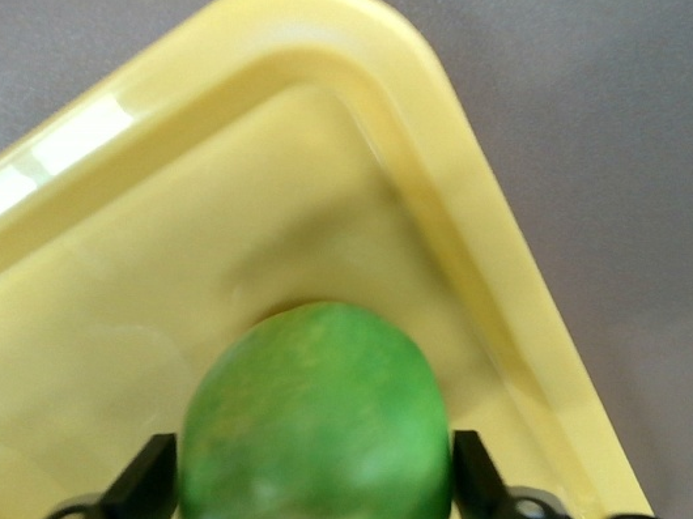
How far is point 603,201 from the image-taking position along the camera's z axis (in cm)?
15.8

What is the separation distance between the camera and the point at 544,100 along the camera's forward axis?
144 millimetres

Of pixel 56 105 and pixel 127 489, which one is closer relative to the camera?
pixel 127 489

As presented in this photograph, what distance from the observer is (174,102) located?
11.9 cm

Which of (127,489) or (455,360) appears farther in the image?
(455,360)

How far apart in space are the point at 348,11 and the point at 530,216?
0.288 feet

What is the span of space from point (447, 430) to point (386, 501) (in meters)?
0.030

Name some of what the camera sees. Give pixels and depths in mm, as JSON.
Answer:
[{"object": "bright green round apple", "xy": [314, 435], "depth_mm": 120}]

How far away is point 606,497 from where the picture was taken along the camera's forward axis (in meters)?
0.168

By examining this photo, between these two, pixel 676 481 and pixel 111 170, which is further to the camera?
pixel 676 481

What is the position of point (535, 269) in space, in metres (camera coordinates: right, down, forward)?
(0.049, 0.003, 0.131)

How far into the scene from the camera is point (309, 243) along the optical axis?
161 mm

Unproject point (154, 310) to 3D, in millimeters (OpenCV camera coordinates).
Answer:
(-66, 17, 173)

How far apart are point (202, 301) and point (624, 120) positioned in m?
0.144

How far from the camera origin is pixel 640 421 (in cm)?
19.6

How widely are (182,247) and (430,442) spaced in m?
0.096

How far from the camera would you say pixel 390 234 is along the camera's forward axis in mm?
159

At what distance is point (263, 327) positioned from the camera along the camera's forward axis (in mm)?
151
